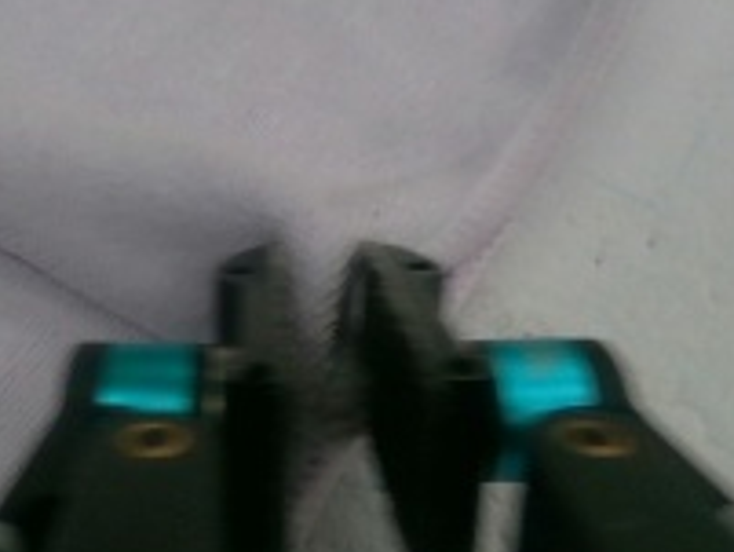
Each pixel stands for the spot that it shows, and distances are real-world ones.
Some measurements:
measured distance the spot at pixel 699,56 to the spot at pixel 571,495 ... 13.0 centimeters.
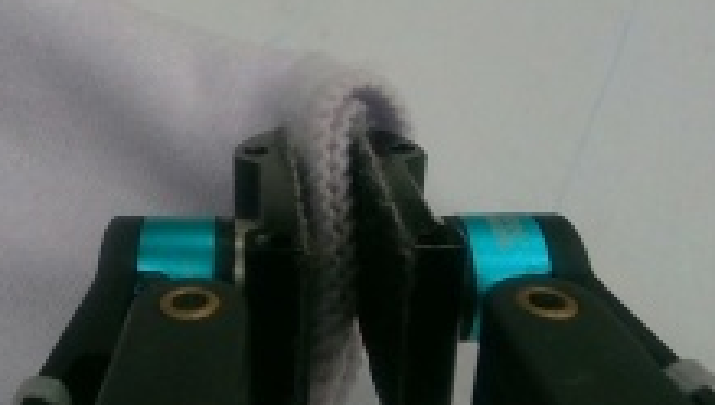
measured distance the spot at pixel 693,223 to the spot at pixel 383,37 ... 7.6 centimeters.
